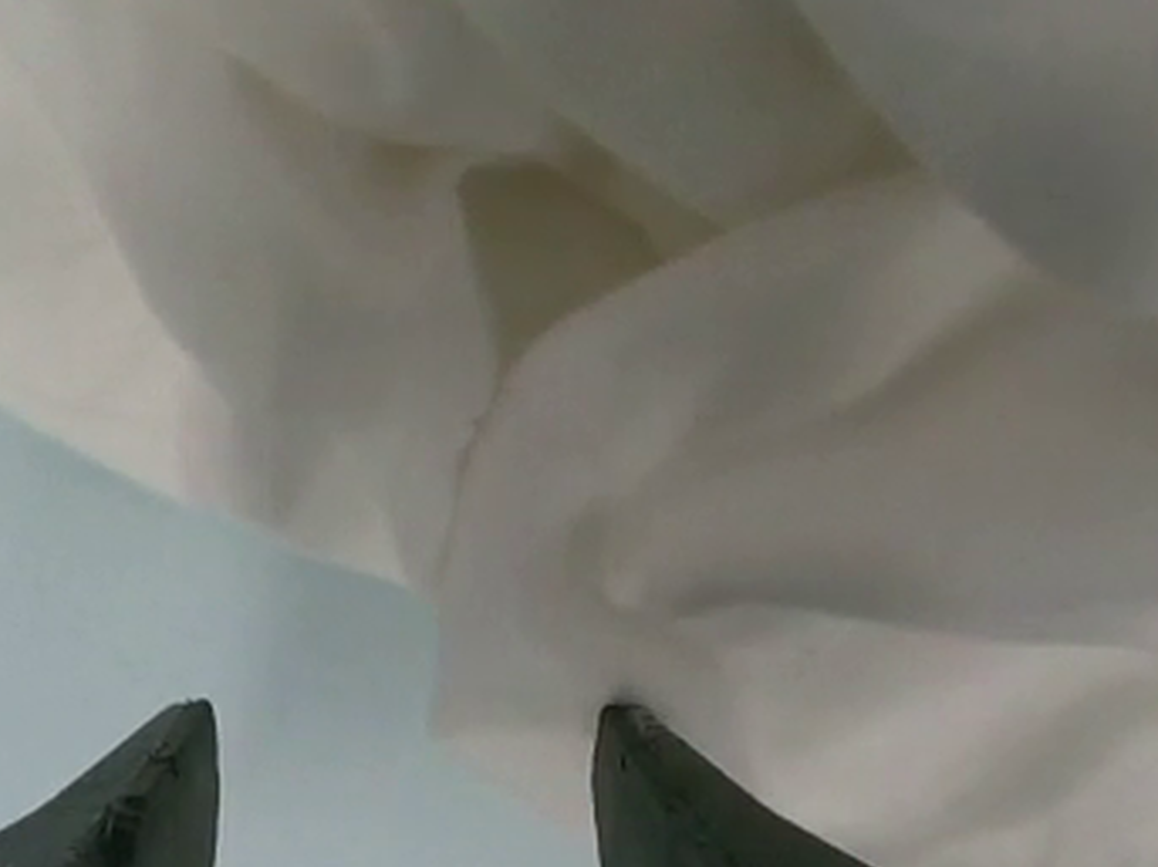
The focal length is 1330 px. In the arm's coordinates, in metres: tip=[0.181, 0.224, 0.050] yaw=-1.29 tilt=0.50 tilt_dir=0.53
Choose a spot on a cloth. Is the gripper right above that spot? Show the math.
Cloth: at (828, 241)
Spot straight below the gripper: (441, 568)
Error right in the picture ≈ 0.041 m
Error up in the picture ≈ 0.054 m
Picture right, in the arm's axes = (cos(yaw), sin(yaw)) = (cos(-1.29), sin(-1.29)) = (0.277, -0.961)
Picture up, in the arm's axes = (-sin(yaw), cos(yaw)) = (0.961, 0.277)
Move = error right × picture right + error up × picture up = 0.041 × (0.277, -0.961) + 0.054 × (0.961, 0.277) = (0.063, -0.024) m
New position = tip + move = (0.181, 0.224) + (0.063, -0.024) = (0.244, 0.200) m
Length of the move = √(0.063² + (-0.024)²) = 0.067 m
Lined up (within 0.02 m)? 0.067 ≥ 0.02, so no
